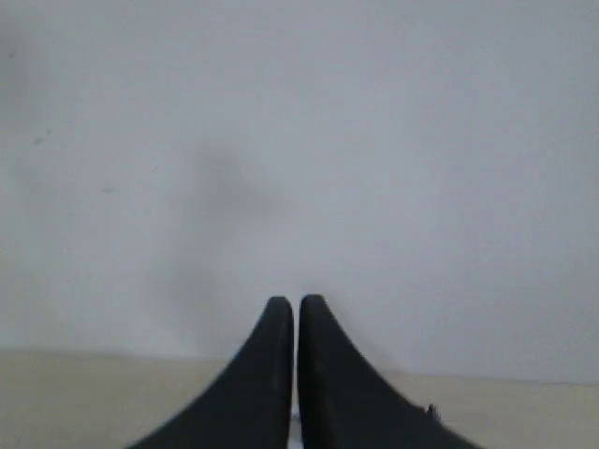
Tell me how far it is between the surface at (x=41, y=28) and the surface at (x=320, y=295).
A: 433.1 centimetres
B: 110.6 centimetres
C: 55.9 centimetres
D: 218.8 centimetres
C
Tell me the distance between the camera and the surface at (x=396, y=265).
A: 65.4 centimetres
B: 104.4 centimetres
A
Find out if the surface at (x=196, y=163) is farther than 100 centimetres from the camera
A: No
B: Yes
A
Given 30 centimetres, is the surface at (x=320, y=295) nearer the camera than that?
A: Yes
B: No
B
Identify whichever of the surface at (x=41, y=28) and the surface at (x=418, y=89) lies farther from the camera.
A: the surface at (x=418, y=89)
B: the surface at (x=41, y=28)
B
